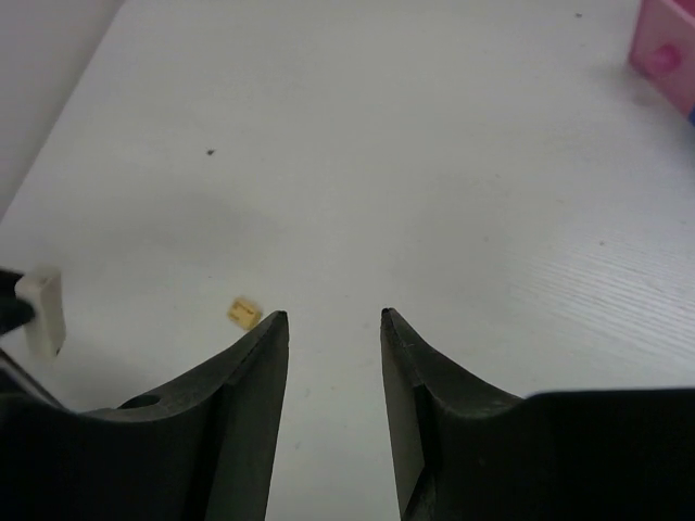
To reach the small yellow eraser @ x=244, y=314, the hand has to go left.
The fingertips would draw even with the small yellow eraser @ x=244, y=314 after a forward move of 6in.
